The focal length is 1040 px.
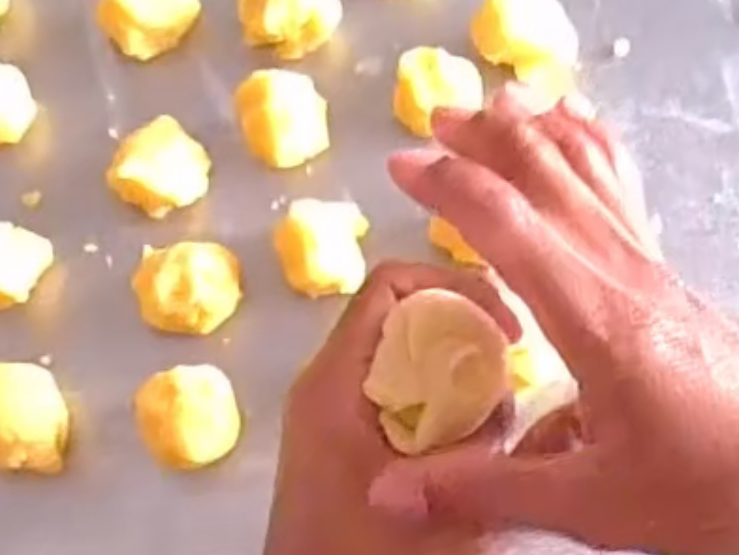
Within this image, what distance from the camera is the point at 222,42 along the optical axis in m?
0.427

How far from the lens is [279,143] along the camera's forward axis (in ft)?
1.262

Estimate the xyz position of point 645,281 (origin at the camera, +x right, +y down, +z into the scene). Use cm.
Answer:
(6.5, 0.1, 24.0)

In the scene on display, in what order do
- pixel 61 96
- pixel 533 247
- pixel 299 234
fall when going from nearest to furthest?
pixel 533 247 → pixel 299 234 → pixel 61 96

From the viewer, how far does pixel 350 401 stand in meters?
0.276

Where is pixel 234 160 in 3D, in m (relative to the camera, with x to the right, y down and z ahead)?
(-0.052, -0.045, 0.408)

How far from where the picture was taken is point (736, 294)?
0.360 m

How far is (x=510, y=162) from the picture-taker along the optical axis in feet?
0.782

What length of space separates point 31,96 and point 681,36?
0.826 feet

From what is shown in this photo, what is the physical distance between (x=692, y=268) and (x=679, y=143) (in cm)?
5.1

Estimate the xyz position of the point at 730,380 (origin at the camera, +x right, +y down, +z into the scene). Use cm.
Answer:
(8.1, 2.3, 23.0)

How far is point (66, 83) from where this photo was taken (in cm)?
41.9

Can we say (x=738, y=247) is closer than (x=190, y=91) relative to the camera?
Yes

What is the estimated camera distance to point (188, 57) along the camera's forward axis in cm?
42.6

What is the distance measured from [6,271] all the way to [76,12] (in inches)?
4.81

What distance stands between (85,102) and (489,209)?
9.42 inches

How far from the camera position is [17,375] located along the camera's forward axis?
0.352 meters

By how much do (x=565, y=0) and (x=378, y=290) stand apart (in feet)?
0.610

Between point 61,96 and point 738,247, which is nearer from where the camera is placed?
point 738,247

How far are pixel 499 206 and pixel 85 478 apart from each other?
0.653 feet

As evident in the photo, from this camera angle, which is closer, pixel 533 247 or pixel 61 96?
pixel 533 247

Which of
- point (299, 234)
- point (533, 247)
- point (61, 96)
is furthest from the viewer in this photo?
point (61, 96)

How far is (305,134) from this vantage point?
38.7 cm
